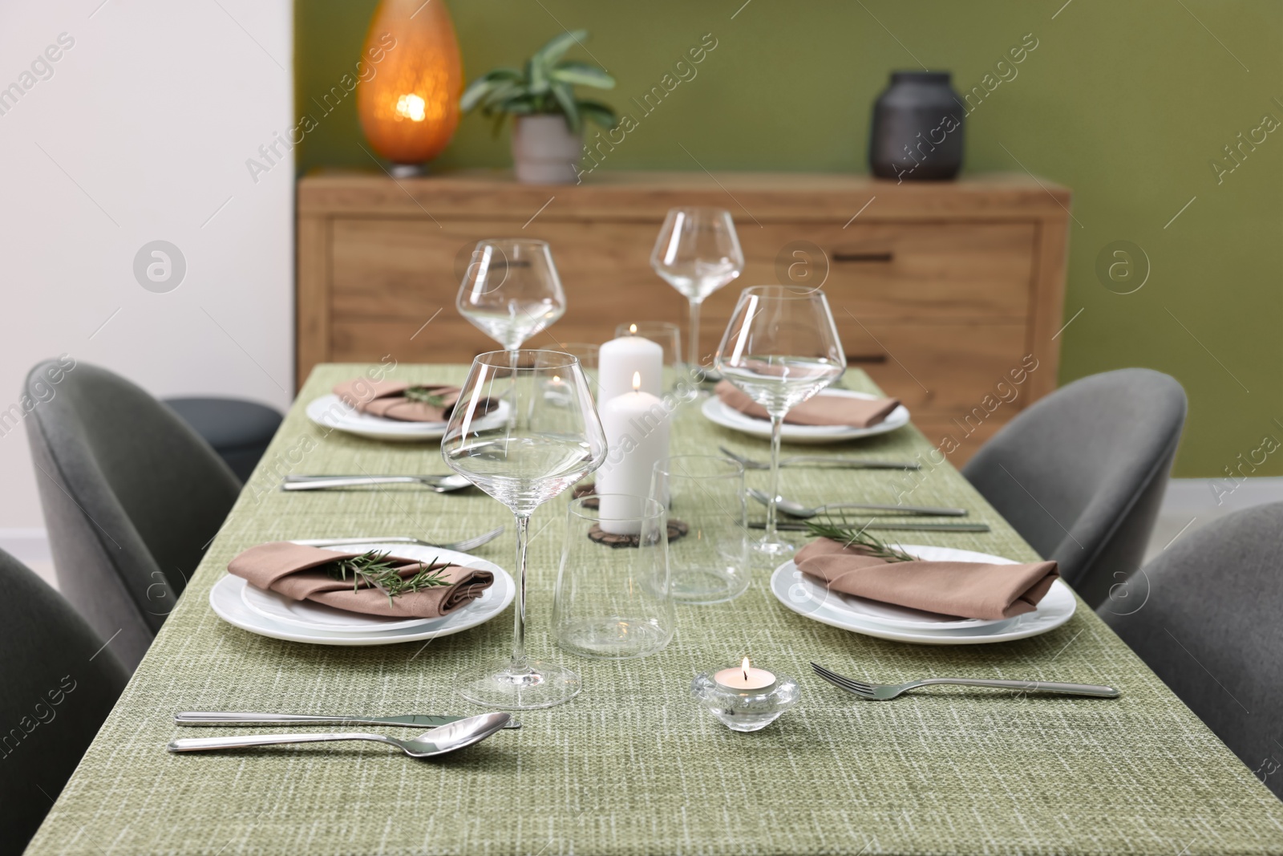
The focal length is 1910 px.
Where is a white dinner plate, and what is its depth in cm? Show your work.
Pixel: (930, 633)
Edge pixels: (771, 592), (1069, 618)
Apparent size = √((1069 − 771)² + (618 − 592)²) = 299 px
True size ≈ 21.1 cm
Depth = focal length × true size ÷ apparent size = 1910 × 21.1 ÷ 299 = 134.8 cm
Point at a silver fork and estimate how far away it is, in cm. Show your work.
Pixel: (965, 682)
Edge pixels: (811, 667), (1119, 692)
Apparent size = √((1119 − 811)² + (692 − 667)²) = 309 px
True size ≈ 20.3 cm
Depth = focal length × true size ÷ apparent size = 1910 × 20.3 ÷ 309 = 125.5 cm
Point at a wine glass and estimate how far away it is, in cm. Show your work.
Pixel: (524, 479)
Edge pixels: (519, 707), (526, 350)
Apparent size = √((526 − 519)² + (707 − 350)²) = 357 px
True size ≈ 22.7 cm
Depth = focal length × true size ÷ apparent size = 1910 × 22.7 ÷ 357 = 121.4 cm
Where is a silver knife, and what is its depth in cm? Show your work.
Pixel: (314, 719)
Edge pixels: (173, 719), (520, 724)
Apparent size = √((520 − 173)² + (724 − 719)²) = 347 px
True size ≈ 21.5 cm
Depth = focal length × true size ÷ apparent size = 1910 × 21.5 ÷ 347 = 118.3 cm
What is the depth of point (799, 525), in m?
1.62
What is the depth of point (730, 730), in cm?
119.8
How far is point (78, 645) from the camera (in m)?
1.48
